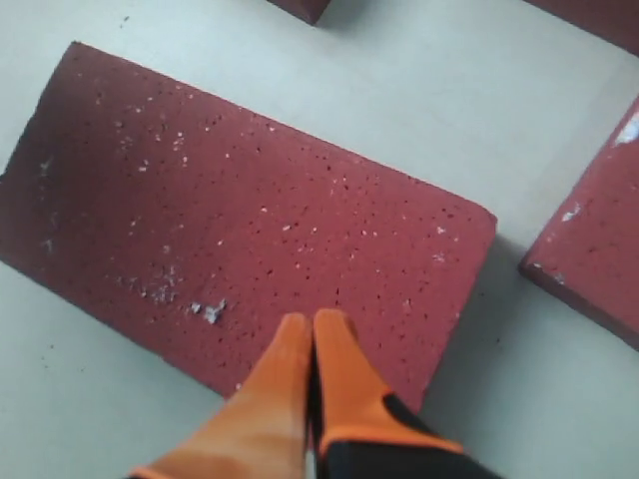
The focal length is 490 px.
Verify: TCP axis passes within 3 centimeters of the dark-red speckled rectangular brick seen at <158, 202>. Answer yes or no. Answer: No
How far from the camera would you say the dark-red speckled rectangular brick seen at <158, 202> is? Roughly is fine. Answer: The dark-red speckled rectangular brick seen at <158, 202> sits about 23 centimeters away.
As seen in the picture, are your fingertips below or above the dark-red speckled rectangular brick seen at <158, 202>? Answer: In the picture, the fingertips are below the dark-red speckled rectangular brick seen at <158, 202>.
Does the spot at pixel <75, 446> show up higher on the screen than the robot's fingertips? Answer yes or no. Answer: No.
